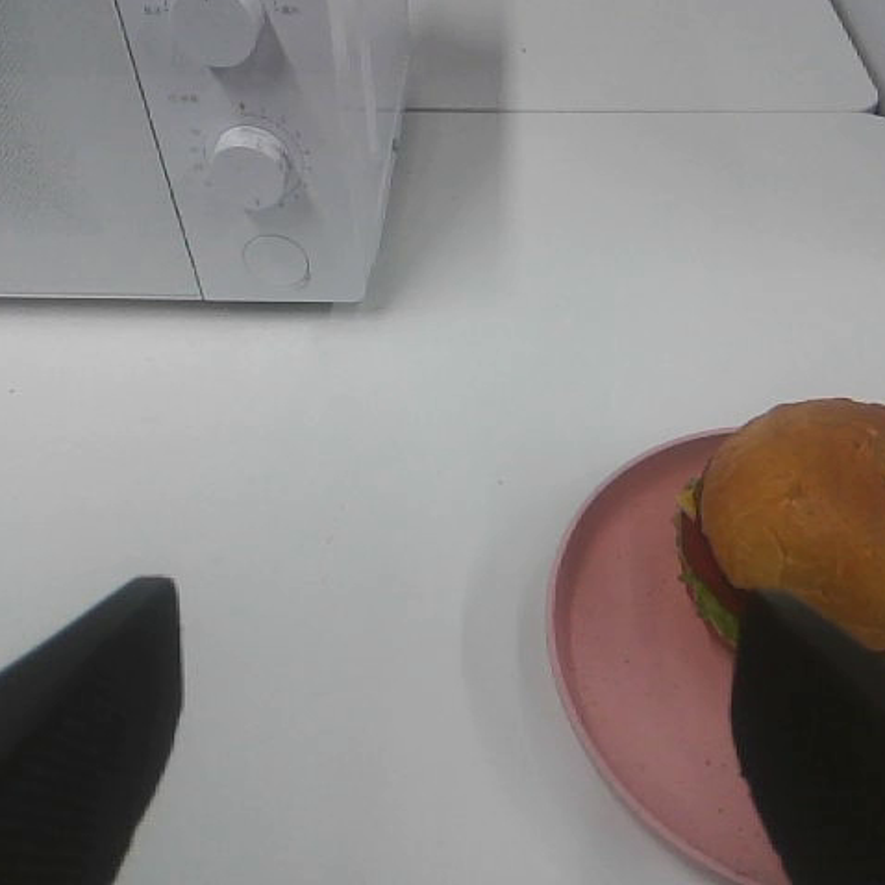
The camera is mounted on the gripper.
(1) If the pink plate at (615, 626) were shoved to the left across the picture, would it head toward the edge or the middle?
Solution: the middle
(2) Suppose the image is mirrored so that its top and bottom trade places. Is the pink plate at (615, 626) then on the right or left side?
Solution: right
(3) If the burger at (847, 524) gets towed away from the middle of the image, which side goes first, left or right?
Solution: right
